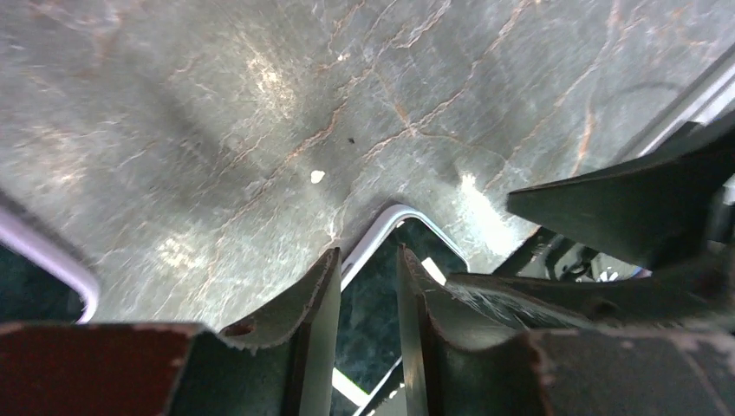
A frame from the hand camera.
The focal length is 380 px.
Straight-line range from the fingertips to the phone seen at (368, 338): 94 mm.
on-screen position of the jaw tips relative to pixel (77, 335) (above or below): Above.
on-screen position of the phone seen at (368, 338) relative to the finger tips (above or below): Below.
